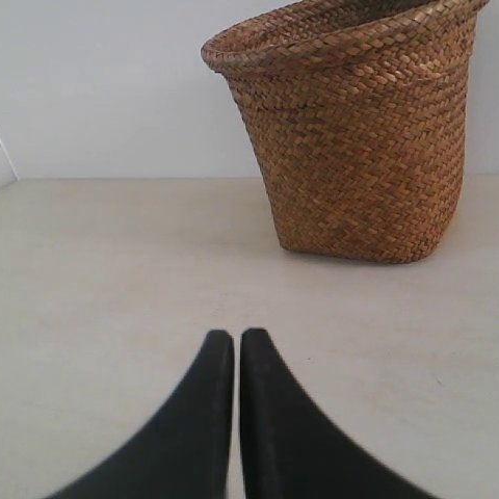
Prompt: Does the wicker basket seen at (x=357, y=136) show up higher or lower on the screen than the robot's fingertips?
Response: The wicker basket seen at (x=357, y=136) is higher in the picture.

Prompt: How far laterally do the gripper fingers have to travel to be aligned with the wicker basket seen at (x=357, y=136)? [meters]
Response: That's 0.10 meters to the right.

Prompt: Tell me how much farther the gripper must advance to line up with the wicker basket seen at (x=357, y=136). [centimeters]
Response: 33 centimeters from the fingertips.

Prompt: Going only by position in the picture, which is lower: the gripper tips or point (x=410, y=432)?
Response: Point (x=410, y=432) is lower in the picture.

